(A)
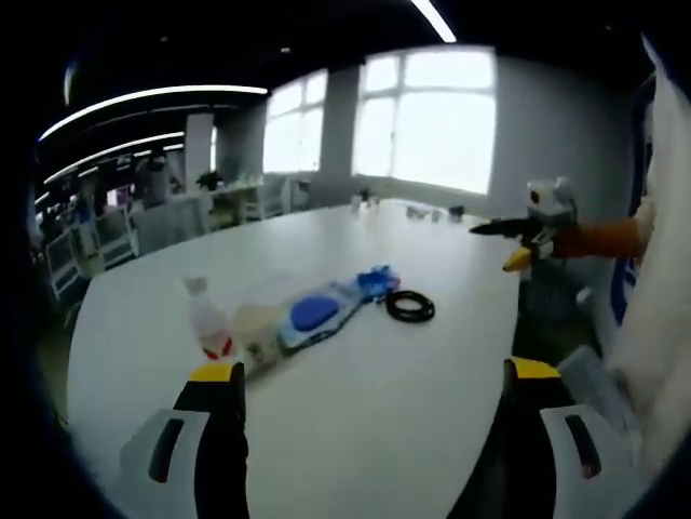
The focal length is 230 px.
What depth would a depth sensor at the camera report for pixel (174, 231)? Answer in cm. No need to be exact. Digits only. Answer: 95
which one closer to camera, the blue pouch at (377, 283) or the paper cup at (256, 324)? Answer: paper cup
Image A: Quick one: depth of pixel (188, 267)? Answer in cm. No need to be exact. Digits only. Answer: 58
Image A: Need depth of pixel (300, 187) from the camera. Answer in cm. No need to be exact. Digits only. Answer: 287
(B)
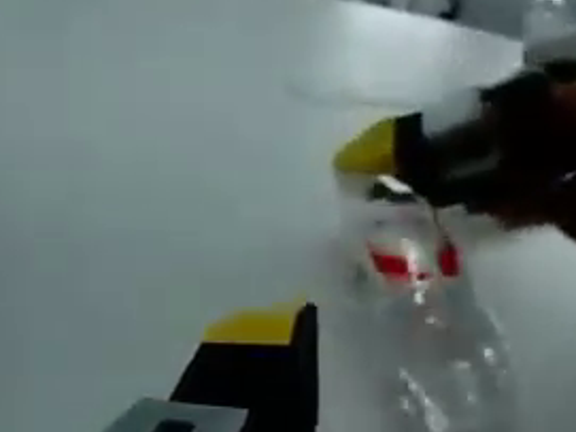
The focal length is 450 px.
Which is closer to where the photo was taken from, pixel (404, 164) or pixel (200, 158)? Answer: pixel (404, 164)
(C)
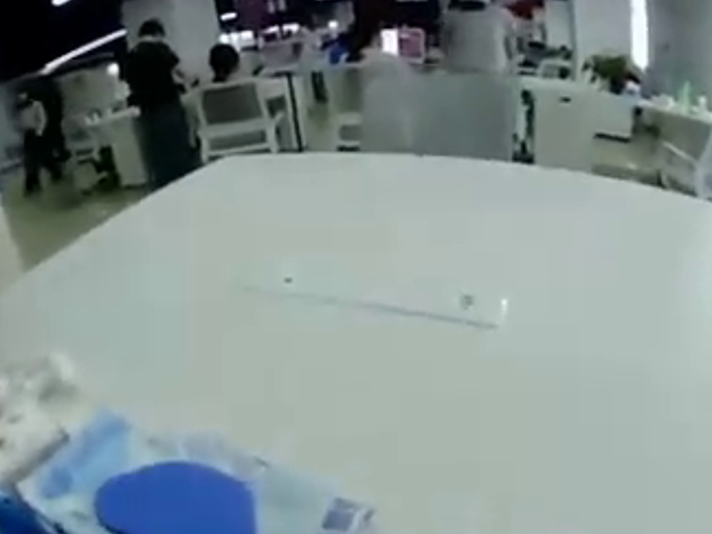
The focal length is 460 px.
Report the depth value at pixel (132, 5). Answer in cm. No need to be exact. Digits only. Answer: 475
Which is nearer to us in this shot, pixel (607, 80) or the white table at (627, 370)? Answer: white table at (627, 370)
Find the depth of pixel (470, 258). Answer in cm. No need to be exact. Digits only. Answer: 54
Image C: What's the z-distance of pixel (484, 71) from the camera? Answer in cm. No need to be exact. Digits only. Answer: 236
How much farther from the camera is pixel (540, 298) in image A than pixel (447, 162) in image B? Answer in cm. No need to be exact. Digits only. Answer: 100
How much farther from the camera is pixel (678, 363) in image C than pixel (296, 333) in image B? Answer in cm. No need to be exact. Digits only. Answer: 24
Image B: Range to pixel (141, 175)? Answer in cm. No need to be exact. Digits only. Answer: 33
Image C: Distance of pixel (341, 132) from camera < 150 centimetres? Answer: no
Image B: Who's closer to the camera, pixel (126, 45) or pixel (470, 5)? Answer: pixel (126, 45)
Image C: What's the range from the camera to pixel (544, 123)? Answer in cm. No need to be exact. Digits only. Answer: 266
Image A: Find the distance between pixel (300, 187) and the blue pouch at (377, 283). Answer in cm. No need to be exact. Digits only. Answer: 271
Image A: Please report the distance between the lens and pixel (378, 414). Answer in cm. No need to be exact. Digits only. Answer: 26
